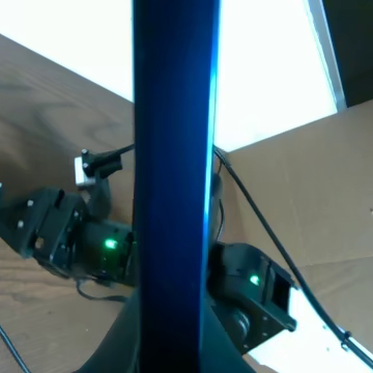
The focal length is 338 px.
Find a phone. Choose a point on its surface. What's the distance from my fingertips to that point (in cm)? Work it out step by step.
Where the fingertips would meet: at (157, 306), depth: about 9.5 cm
Phone: at (175, 155), depth: about 5.3 cm
Ahead = object depth - fingertip depth = 5.3 - 9.5 = -4.2 cm
Right of the fingertips: about 0.3 cm
Down from the fingertips: about -3.9 cm
Total distance = sqrt(ahead^2 + right^2 + down^2) = sqrt((-4.2)^2 + 0.3^2 + (-3.9)^2) = 5.7 cm
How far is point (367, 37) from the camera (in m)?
0.790
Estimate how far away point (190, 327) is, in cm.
6.0
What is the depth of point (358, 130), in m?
0.926
